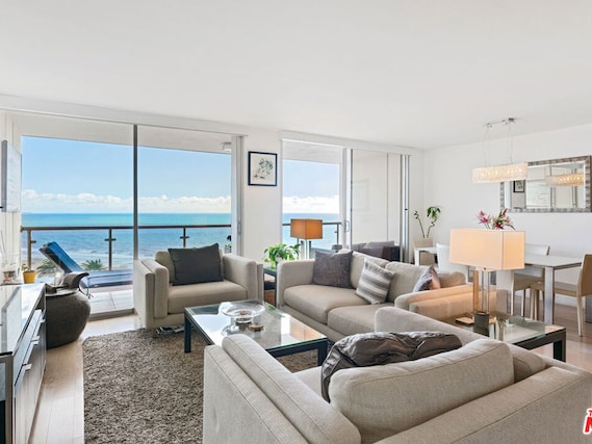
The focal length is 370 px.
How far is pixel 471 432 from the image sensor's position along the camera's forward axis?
0.90 m

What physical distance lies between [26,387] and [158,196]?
10.4 feet

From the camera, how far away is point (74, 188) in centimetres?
489

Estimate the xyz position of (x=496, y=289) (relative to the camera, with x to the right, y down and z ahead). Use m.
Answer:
(1.44, 0.49, 2.65)

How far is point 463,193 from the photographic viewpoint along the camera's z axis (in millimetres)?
6218

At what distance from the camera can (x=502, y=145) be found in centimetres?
561

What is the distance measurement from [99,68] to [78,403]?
2.44m

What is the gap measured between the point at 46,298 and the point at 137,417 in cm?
173

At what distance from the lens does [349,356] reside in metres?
1.16

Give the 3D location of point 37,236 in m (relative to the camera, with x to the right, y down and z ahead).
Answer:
(-3.25, 0.18, 4.71)

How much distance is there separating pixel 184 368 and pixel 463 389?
2.27 m

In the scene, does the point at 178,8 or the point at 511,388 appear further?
the point at 178,8

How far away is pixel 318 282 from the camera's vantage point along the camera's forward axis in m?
3.80

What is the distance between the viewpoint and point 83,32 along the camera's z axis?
2375 mm

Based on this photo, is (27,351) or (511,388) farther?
(27,351)

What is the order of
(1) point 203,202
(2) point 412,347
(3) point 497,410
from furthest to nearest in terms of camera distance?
(1) point 203,202
(2) point 412,347
(3) point 497,410

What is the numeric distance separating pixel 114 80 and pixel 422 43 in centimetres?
253

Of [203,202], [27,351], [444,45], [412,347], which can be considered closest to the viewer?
[412,347]

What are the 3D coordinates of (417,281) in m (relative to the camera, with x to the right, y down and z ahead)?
(0.97, 0.47, 2.95)

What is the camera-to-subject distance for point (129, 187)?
4472 millimetres

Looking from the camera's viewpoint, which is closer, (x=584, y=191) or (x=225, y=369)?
(x=225, y=369)

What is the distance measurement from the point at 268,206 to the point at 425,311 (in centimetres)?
320

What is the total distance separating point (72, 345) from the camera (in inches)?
131
